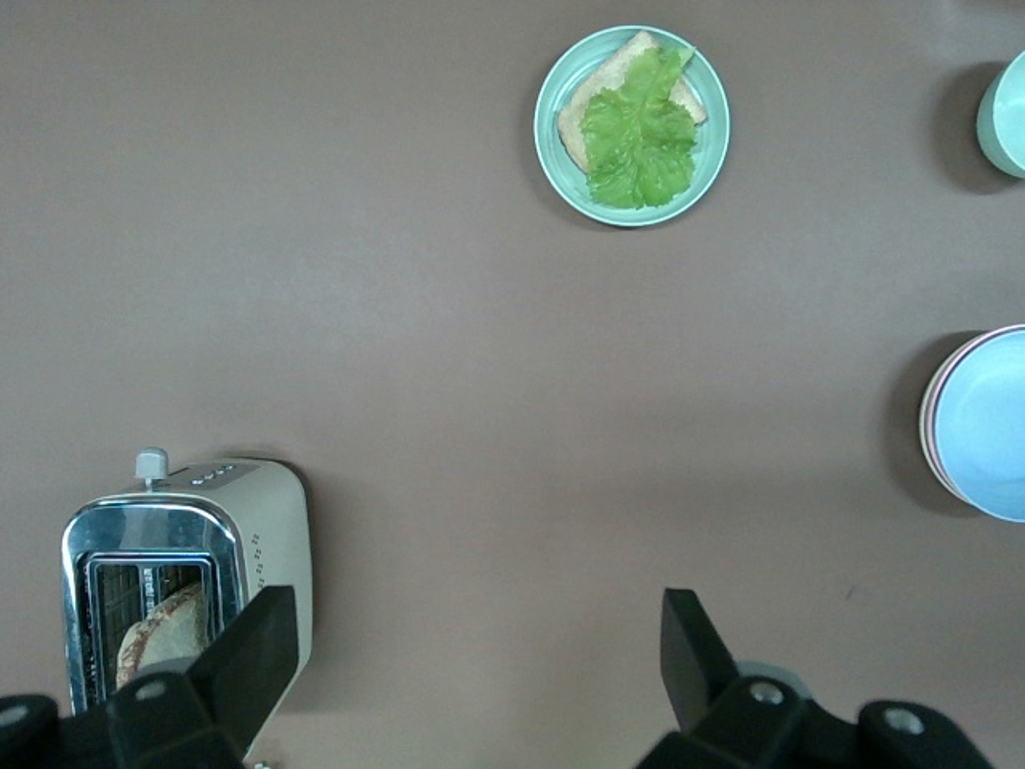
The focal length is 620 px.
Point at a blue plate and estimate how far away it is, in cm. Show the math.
Location: (980, 399)
Edge pixels: (978, 340), (978, 507)
Size in the image = 507 - 340 = 167 px
Real size ≈ 17.3 cm
Distance = focal length * real size / size in the image = 620 * 17.3 / 167 = 64.2 cm
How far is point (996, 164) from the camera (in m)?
0.635
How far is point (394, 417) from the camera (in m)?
0.674
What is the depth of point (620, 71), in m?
0.622
